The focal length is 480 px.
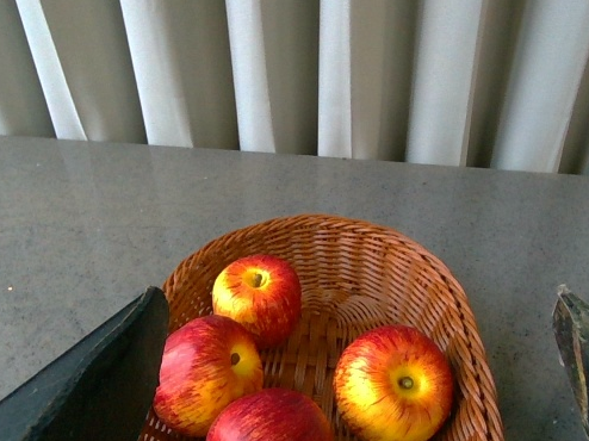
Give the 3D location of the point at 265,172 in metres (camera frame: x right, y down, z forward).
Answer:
(-0.040, -0.068, 0.670)

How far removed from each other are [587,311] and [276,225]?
0.356m

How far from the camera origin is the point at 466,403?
0.920 ft

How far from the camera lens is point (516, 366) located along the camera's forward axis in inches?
15.05

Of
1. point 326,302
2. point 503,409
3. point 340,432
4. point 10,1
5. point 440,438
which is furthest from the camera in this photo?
point 10,1

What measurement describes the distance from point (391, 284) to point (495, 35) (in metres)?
0.372

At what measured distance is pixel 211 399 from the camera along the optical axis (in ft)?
0.919

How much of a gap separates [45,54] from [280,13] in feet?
1.119

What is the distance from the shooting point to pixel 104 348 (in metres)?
0.079

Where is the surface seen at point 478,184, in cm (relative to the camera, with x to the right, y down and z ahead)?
(24.7, -4.9, 62.6)

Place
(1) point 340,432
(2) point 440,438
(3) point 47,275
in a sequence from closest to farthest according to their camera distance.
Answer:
(2) point 440,438
(1) point 340,432
(3) point 47,275

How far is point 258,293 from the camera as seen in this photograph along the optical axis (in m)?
0.345

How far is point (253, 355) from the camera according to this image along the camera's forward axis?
31.9 cm

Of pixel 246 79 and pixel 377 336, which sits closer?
pixel 377 336

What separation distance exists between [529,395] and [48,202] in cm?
58.3

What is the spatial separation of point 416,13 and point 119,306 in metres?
0.486

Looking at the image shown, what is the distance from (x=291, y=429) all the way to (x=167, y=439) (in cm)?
11.3

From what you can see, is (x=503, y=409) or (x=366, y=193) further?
(x=366, y=193)

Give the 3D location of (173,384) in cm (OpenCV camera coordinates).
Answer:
(-7.0, 9.5, 28.1)

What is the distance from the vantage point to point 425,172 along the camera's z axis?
2.160 feet

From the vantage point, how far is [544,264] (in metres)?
0.486

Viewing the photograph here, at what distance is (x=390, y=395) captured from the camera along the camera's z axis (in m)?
0.281

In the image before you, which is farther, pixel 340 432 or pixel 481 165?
pixel 481 165
